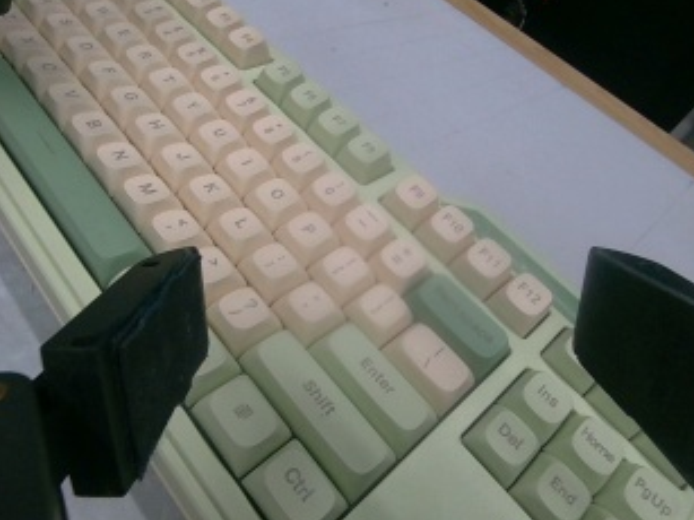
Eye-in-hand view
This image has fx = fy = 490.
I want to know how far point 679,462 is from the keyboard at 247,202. 14.7 centimeters
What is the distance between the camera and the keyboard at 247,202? 18.0 centimeters
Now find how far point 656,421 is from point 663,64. 171.1 centimeters
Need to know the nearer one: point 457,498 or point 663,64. point 457,498
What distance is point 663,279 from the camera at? 8.0 centimeters
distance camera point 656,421 7.7 centimeters
